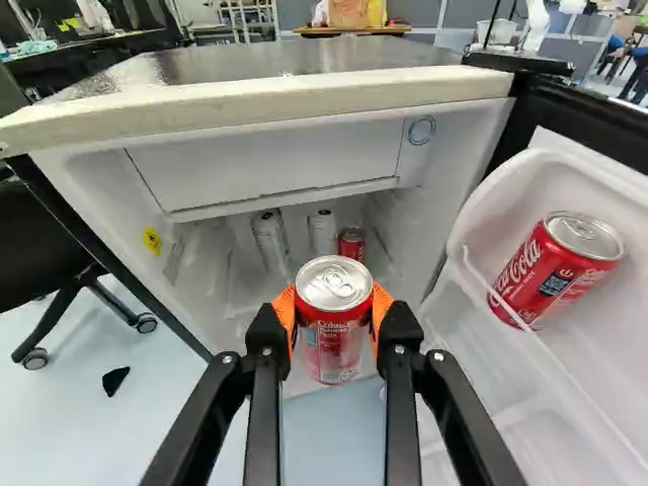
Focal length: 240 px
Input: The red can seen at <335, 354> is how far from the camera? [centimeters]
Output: Approximately 17.8 cm.
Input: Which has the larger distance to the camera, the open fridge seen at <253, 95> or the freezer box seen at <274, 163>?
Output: The freezer box is deeper.
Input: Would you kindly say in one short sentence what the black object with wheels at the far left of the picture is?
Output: It appears to be an office chair with a wheeled base.
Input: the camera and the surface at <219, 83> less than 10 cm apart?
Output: No.
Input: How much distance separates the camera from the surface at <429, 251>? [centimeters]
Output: That's 39.7 cm.
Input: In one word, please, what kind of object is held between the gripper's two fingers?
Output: Can
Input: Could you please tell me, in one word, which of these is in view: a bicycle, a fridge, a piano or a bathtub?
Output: Fridge
